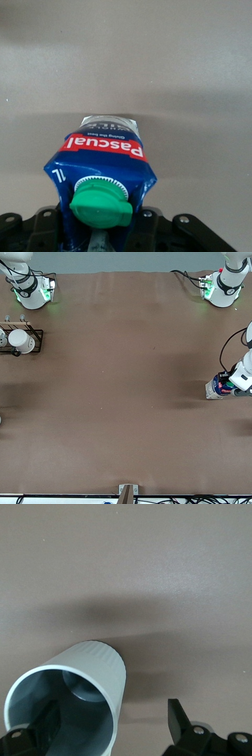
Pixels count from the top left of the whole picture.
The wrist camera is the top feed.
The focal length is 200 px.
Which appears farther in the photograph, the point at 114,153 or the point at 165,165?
the point at 165,165

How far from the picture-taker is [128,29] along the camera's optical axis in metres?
0.272

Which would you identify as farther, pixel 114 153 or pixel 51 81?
pixel 51 81

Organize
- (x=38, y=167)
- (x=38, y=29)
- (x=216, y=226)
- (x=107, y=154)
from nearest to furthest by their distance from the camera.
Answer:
(x=107, y=154)
(x=38, y=29)
(x=38, y=167)
(x=216, y=226)

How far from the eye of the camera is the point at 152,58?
0.283 meters

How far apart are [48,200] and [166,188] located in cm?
19.0

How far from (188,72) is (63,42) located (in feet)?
0.578

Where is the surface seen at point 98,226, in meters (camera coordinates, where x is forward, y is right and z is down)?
(0.111, -0.015, 0.056)

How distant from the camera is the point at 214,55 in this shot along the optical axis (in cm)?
28.6

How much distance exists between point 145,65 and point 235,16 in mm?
133

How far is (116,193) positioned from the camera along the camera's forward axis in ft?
0.347

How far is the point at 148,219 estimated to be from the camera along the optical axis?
11.2 centimetres

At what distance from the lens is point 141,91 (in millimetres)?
291

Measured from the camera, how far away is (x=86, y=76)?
0.282 metres

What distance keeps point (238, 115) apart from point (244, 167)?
0.275 feet

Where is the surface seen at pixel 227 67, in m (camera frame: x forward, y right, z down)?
(0.291, 0.141, -0.082)

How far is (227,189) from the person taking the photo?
0.333 metres

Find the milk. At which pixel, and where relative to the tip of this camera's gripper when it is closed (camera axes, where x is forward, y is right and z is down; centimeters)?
[102,152], offset (-4.3, 0.6, -4.8)
